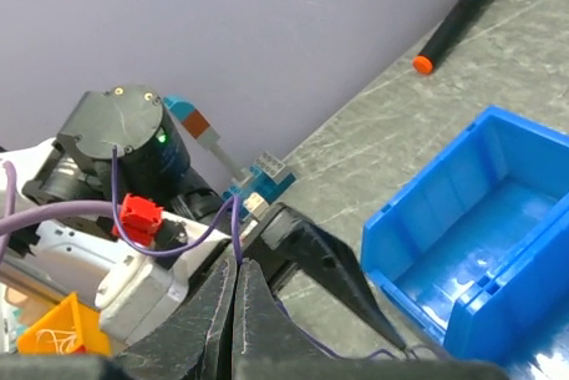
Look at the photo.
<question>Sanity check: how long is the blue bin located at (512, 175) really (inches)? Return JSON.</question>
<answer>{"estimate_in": 9.6}</answer>
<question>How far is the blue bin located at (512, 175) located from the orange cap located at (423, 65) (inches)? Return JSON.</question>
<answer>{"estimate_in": 10.4}</answer>
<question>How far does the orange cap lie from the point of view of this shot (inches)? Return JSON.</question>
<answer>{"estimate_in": 31.1}</answer>
